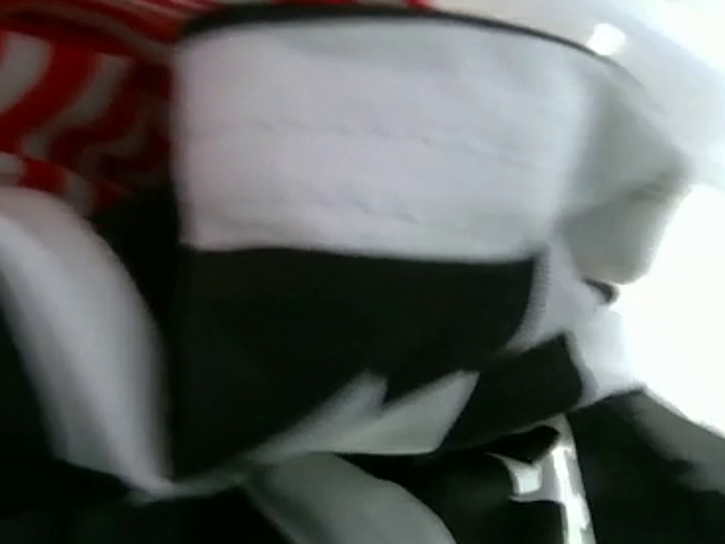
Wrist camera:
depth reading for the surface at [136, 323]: 3 in
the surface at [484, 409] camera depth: 4 in
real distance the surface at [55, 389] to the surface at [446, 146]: 2 in
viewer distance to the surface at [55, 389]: 3 in
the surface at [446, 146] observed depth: 3 in
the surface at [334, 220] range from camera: 3 in
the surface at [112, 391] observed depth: 3 in
